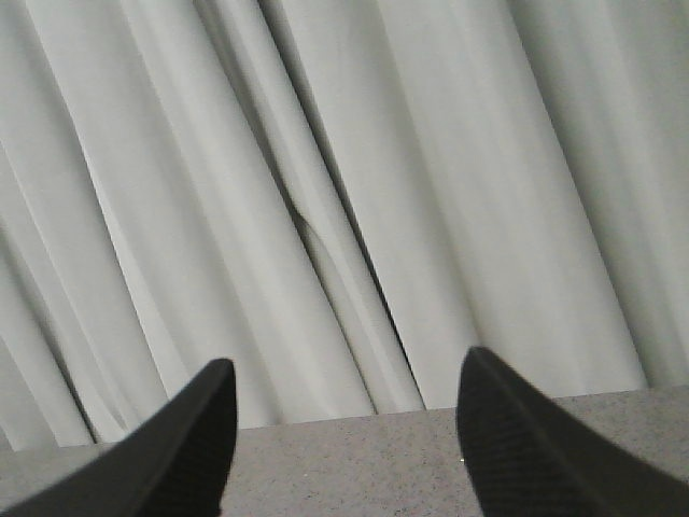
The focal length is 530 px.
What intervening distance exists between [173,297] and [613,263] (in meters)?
0.60

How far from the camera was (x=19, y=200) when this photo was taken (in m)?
0.89

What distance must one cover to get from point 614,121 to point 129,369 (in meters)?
0.81

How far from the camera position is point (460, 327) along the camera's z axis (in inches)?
25.76

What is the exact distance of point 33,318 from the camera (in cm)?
100.6

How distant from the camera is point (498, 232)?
618 millimetres

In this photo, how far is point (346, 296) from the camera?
711mm

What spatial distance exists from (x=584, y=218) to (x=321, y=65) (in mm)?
340

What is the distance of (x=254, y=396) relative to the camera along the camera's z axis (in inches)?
32.56

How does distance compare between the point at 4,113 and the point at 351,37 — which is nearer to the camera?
the point at 351,37

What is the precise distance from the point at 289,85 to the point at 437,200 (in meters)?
0.23

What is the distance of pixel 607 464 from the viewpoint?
0.230 ft

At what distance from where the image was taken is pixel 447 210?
0.64m

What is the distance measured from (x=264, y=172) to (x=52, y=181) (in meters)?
0.37

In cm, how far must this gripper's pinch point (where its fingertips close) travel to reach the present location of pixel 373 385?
63.7

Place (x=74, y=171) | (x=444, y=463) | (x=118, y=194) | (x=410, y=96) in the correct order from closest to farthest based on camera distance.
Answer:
1. (x=444, y=463)
2. (x=410, y=96)
3. (x=118, y=194)
4. (x=74, y=171)

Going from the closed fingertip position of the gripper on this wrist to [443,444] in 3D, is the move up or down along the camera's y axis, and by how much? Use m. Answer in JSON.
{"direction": "down", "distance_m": 0.198}

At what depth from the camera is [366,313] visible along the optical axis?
687 millimetres

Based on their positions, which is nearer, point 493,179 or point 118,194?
point 493,179

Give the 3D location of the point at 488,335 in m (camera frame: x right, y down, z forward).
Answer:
(0.176, 0.111, 0.667)

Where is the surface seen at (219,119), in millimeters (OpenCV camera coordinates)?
(-170, -168, 694)

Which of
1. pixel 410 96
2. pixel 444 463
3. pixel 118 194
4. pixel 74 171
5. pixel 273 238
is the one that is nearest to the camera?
pixel 444 463

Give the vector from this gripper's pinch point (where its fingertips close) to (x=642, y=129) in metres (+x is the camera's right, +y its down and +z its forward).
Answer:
(0.287, -0.147, 0.404)

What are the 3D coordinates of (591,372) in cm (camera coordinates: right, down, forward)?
(27.6, 14.1, 60.3)

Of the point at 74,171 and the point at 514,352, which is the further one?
the point at 74,171

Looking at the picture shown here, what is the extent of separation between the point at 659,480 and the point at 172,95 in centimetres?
75.1

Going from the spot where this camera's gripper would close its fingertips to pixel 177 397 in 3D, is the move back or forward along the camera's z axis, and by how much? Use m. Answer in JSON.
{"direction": "back", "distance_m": 0.024}
